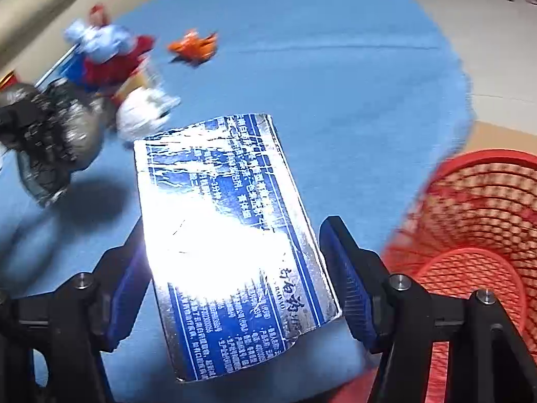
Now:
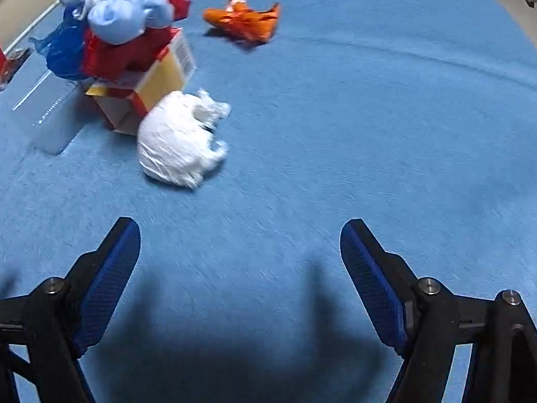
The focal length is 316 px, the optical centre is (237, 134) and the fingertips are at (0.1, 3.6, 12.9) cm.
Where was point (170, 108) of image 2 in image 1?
[134, 98]
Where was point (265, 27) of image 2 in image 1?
[207, 49]
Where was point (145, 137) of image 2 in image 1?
[119, 118]
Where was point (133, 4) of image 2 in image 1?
[108, 38]
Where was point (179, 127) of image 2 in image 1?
[137, 106]
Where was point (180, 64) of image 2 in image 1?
[149, 79]
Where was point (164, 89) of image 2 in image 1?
[132, 90]
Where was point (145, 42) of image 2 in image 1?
[120, 65]
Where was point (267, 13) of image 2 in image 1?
[208, 39]
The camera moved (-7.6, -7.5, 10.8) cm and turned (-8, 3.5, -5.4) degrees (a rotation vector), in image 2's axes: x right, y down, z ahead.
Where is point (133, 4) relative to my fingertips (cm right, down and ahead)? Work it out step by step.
Same point in image 1: (108, 38)
Lens distortion: too large to triangulate
Depth ≈ 14.8 cm
Right of the camera ≈ -5.4 cm
Down from the camera ≈ -6.8 cm
Offset = (right, down, depth) - fingertips = (-5.4, -6.8, 14.8) - (0.1, 3.6, 12.9) = (-5.5, -10.4, 1.9) cm
Between the fingers? no
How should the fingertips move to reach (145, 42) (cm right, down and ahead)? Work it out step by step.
Same point in image 1: (120, 65)
Lens distortion: too large to triangulate
Depth ≈ 19.3 cm
Right of the camera ≈ -6.0 cm
Down from the camera ≈ -6.0 cm
Offset = (right, down, depth) - fingertips = (-6.0, -6.0, 19.3) - (0.1, 3.6, 12.9) = (-6.1, -9.6, 6.4) cm
Between the fingers? no
